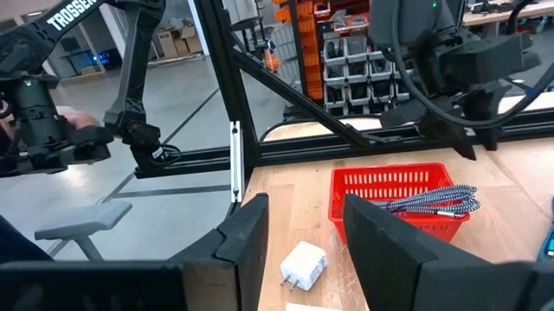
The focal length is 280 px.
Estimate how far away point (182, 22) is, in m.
5.219
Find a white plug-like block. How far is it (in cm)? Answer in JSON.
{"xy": [305, 263], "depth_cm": 32.8}
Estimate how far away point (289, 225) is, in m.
0.424
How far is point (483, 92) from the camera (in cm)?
31.6
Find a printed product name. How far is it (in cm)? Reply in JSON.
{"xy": [66, 18], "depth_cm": 46.3}
